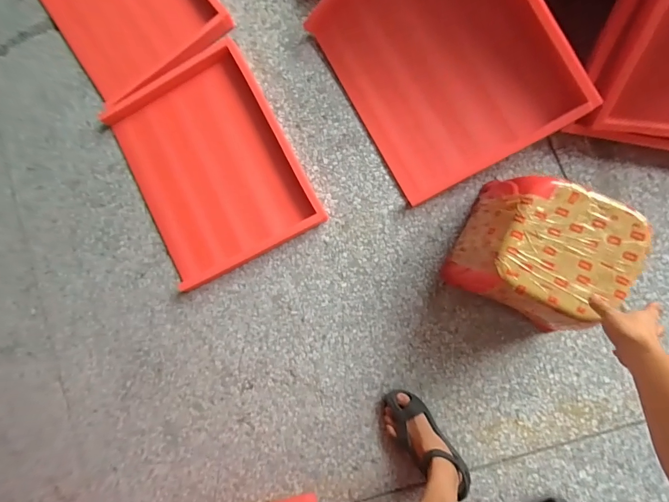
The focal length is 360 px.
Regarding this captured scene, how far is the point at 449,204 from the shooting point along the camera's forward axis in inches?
36.92

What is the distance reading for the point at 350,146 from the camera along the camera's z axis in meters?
0.99

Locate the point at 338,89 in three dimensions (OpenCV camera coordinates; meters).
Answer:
(0.011, -0.453, 0.997)

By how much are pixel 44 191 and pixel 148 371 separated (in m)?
0.66

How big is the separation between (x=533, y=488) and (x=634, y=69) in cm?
97.5

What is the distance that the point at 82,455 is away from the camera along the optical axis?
104.6 cm

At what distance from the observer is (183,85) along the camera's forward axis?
104.0 cm

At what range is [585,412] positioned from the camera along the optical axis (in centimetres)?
87.0

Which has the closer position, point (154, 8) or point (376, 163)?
point (376, 163)

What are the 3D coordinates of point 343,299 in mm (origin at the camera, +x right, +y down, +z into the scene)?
(23, 131, 966)

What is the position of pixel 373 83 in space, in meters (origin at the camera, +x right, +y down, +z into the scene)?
(0.102, -0.445, 0.945)

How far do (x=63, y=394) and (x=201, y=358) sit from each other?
47.6 centimetres

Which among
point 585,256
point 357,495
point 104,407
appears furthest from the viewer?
point 104,407

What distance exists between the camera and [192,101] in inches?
40.94

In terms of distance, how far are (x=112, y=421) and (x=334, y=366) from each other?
2.194 feet

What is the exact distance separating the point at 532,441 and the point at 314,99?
3.441 feet

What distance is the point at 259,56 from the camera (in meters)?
1.04

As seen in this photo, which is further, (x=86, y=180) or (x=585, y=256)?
(x=86, y=180)

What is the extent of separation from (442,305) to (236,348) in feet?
1.88

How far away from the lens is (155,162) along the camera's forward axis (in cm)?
105.2

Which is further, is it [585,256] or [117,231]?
[117,231]

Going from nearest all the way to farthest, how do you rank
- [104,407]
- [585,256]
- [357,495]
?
[585,256], [357,495], [104,407]

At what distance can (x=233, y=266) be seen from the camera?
103.1 centimetres
